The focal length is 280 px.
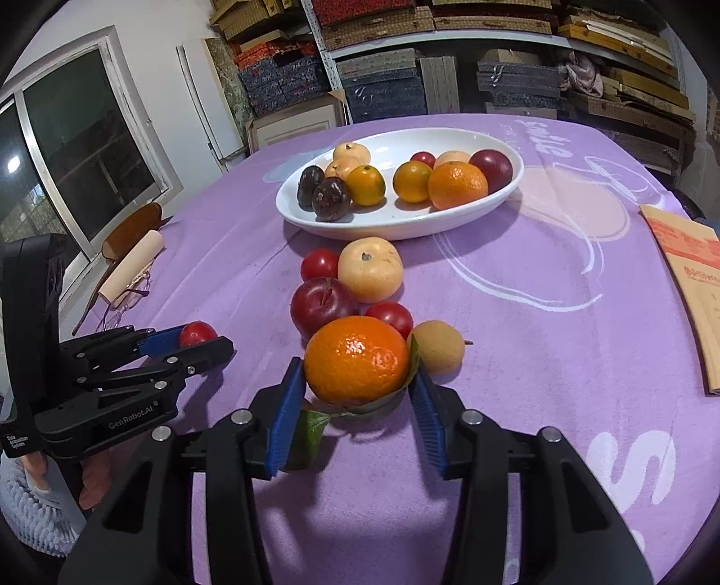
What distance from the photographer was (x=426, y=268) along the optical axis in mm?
190

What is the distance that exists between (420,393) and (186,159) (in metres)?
1.59

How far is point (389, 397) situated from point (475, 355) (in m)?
0.06

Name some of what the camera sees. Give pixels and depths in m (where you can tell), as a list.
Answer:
- pale round fruit (371, 269): 0.163 m
- white oval plate (395, 230): 0.180 m
- dark red plum (322, 305): 0.142 m
- orange (356, 358): 0.106 m
- little brown fruit (437, 347): 0.122 m
- brown envelope (689, 279)

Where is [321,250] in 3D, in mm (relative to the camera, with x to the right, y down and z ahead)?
(-24, -32, 192)

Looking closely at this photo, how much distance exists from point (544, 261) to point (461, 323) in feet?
0.28

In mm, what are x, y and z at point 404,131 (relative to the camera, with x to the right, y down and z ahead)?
(68, -230, 334)

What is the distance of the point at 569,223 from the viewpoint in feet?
0.60

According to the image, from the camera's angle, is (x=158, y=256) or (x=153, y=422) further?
(x=158, y=256)

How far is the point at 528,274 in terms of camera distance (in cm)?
16.1

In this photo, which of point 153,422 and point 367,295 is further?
point 367,295

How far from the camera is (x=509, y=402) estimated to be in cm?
11.3

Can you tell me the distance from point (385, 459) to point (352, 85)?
58.79 inches

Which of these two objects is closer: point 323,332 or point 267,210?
point 323,332

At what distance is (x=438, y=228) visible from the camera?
7.21 inches

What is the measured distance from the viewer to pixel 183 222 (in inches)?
17.81

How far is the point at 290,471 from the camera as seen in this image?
0.12 m

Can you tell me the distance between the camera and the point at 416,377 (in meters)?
0.10
